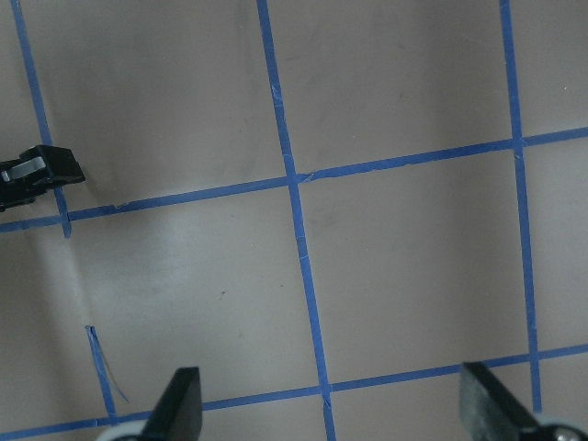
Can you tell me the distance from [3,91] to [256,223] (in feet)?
0.960

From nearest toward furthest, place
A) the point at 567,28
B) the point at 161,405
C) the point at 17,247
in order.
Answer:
the point at 161,405 → the point at 567,28 → the point at 17,247

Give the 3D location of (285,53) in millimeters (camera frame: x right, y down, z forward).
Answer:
(-11, -168, 430)

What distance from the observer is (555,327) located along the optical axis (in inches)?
18.75

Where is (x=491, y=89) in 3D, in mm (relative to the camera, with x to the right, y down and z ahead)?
(199, -134, 436)

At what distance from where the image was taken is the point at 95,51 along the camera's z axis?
0.430 m

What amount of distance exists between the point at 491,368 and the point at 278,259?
272mm

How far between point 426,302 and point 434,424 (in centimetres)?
14.8

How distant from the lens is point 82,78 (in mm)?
434

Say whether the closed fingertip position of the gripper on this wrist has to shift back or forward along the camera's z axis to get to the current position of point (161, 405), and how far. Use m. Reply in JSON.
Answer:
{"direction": "back", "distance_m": 0.040}

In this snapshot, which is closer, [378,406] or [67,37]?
[67,37]

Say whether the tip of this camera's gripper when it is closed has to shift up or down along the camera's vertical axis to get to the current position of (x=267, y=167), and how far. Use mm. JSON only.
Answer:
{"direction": "up", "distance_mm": 113}

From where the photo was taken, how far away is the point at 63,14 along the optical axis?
1.391 ft

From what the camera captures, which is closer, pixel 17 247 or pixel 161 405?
pixel 161 405

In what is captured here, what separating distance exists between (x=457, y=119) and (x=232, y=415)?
41.0cm

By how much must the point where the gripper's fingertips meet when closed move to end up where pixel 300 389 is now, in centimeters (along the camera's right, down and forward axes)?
(-0.6, 13.5, 32.7)

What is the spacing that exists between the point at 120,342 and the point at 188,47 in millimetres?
326

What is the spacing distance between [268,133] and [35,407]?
1.352ft

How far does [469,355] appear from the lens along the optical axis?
0.481 m

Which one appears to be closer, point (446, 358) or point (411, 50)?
point (411, 50)

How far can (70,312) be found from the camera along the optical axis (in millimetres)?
472

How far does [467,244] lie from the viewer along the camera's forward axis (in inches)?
18.16

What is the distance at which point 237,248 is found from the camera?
0.461 m

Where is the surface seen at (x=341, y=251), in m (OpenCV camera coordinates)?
(0.049, 0.033, 0.462)

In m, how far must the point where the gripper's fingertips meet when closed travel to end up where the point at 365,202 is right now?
0.310

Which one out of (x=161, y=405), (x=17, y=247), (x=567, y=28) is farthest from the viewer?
(x=17, y=247)

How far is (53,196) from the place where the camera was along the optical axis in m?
0.452
